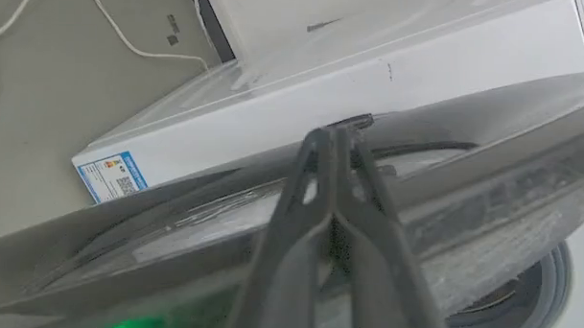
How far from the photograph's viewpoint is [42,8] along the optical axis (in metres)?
0.782

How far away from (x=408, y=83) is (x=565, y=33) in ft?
0.531

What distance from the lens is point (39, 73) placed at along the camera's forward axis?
0.758m

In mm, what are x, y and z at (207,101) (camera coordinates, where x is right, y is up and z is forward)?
(-117, 89, 667)

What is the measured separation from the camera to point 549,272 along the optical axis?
0.543 meters

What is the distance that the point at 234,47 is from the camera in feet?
3.849

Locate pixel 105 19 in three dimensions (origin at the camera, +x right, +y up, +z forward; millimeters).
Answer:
(-348, 270, 885)

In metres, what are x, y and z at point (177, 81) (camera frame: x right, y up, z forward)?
(-0.243, 0.179, 1.019)

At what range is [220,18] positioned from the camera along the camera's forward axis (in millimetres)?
1162

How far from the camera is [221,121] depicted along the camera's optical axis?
59.7 centimetres

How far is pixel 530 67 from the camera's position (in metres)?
0.437

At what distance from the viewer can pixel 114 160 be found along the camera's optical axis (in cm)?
69.4

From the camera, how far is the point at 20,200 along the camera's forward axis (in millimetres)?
697

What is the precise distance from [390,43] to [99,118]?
1.823 feet

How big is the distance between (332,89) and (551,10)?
241mm
